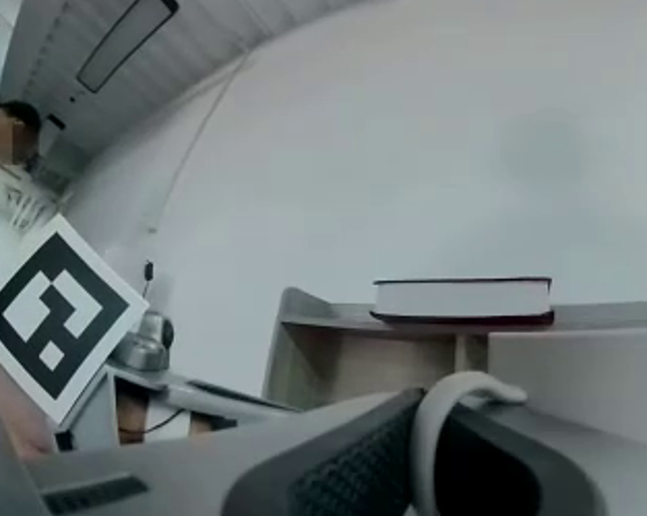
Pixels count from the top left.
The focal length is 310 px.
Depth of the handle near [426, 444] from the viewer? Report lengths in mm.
It's about 87mm away.

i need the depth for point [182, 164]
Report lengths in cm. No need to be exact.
150cm or so.

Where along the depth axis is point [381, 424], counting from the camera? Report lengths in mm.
It's roughly 84mm from the lens.

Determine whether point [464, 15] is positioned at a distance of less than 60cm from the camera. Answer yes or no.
no

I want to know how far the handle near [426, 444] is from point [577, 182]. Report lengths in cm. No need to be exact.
Just about 58cm.

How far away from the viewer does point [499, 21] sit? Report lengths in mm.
The camera is 724mm from point [499, 21].

